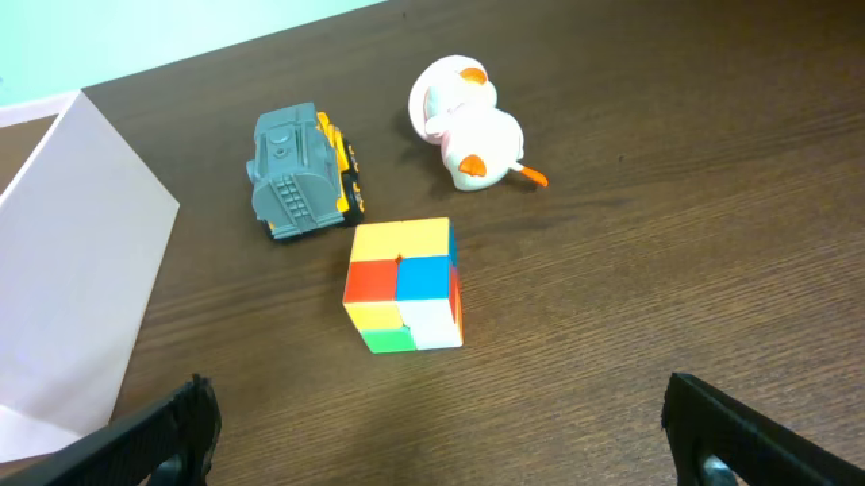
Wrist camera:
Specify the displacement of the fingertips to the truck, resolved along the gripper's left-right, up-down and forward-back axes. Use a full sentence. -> I'd say 2.9 in to the left, 0.1 in up and 6.9 in forward.
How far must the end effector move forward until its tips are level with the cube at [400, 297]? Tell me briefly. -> The cube at [400, 297] is 3.9 in ahead.
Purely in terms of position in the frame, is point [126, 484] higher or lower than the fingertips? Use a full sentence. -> Point [126, 484] is lower in the frame.
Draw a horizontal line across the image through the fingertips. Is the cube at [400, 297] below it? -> No.
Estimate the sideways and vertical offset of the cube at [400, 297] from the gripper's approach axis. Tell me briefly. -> Shift 0.5 in to the left and 1.4 in down.
